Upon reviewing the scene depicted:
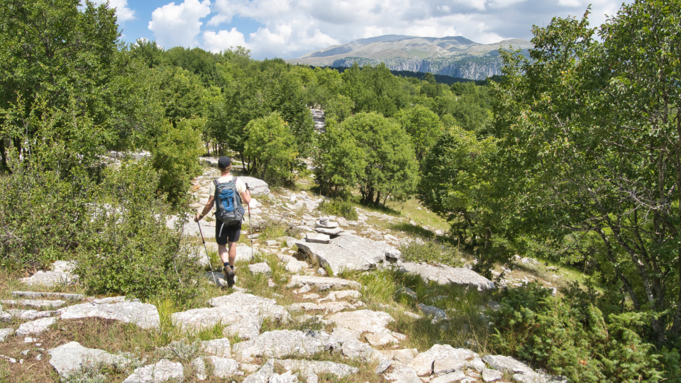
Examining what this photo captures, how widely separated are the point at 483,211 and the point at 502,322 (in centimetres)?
957

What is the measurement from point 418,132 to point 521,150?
5573 centimetres

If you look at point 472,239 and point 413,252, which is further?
point 472,239

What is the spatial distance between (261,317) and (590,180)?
620 cm

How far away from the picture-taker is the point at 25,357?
3.85 m

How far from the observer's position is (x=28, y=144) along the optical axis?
794 cm

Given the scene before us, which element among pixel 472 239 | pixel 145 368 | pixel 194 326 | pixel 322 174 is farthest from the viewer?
pixel 322 174

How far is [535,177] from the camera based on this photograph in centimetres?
767

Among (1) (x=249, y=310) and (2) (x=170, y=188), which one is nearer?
(1) (x=249, y=310)

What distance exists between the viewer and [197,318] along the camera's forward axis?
17.3 ft

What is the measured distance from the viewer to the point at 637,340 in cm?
476

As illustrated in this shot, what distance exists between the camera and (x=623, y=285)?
699 cm

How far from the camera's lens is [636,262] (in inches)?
251

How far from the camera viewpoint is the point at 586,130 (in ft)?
20.3

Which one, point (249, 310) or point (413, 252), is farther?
point (413, 252)

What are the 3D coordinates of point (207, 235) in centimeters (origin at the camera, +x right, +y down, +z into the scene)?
(-461, 151, 1205)

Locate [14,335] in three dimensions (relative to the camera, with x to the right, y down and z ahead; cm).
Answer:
(-393, 173, 419)

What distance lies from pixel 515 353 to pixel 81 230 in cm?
857

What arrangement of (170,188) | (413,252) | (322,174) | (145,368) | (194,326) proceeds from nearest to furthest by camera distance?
(145,368) < (194,326) < (413,252) < (170,188) < (322,174)

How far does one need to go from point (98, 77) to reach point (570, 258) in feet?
79.2

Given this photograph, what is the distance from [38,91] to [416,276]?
19989 millimetres

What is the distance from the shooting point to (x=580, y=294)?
6.30 metres

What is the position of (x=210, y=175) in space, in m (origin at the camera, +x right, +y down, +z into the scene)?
(-11.18, -1.37, 29.84)
